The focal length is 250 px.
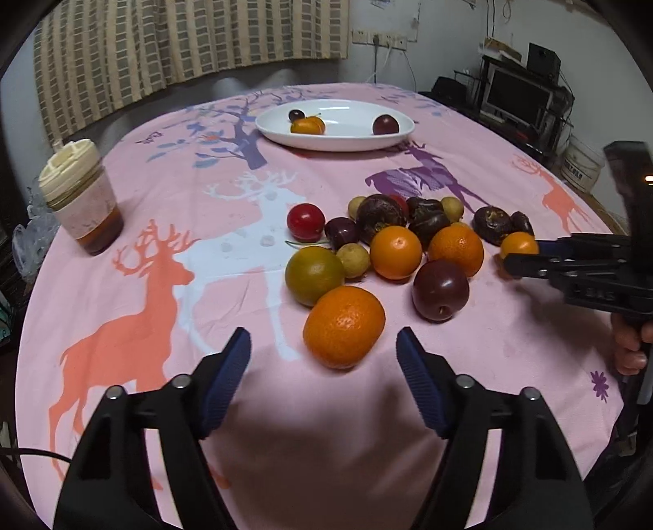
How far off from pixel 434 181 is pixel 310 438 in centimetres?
29.2

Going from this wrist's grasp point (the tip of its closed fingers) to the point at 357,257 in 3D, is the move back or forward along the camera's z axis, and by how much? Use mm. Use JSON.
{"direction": "forward", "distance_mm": 34}

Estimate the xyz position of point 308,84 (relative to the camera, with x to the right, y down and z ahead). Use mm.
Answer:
(-68, -877, 960)

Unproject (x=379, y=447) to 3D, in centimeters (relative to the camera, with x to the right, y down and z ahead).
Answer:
(3.0, 9.5, 10.6)

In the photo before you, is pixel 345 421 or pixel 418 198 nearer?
pixel 345 421

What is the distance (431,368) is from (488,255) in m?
0.166

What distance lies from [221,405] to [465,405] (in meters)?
0.082

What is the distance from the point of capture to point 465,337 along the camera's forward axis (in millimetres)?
146

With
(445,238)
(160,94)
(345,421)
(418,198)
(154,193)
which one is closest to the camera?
(345,421)

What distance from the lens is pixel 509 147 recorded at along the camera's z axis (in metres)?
0.379

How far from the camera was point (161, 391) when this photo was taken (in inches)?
2.47

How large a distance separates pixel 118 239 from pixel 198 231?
0.371ft

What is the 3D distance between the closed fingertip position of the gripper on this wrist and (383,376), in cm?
4.5

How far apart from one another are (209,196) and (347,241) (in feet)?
0.551

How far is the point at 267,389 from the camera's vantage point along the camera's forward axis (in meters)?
0.127

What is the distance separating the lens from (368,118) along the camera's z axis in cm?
40.5

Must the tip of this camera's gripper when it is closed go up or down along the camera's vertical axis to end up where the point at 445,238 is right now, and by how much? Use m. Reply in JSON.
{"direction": "up", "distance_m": 0.055}

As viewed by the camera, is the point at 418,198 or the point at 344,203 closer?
the point at 418,198

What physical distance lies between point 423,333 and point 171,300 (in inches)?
7.11

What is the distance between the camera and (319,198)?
0.242 metres

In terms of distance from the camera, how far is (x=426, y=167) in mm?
298

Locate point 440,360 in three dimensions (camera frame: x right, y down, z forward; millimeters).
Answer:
(45, 35, 84)

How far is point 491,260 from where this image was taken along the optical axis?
7.48 inches

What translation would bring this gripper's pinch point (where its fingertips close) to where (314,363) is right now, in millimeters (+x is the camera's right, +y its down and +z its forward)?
(-5, 20, 8)

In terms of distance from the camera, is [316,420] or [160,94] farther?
[160,94]

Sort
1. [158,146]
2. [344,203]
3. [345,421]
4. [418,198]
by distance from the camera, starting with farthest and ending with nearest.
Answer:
[158,146] > [344,203] > [418,198] > [345,421]

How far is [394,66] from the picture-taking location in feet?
3.245
